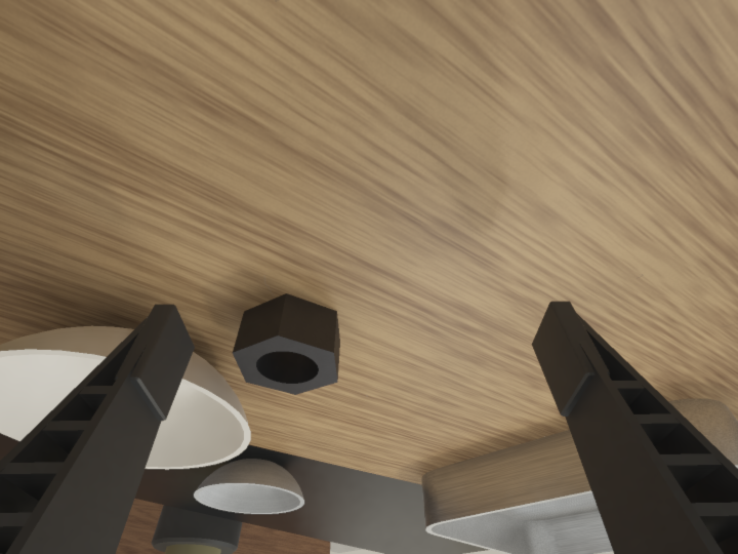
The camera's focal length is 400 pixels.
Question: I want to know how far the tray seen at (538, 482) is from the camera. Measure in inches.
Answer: 9.6 inches.

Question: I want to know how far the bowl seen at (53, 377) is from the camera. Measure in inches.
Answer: 7.3 inches.

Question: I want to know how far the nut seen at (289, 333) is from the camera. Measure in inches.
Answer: 5.7 inches.

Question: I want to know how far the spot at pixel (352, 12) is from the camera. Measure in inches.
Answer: 3.4 inches.

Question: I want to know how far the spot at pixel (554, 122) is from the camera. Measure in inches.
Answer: 4.1 inches.

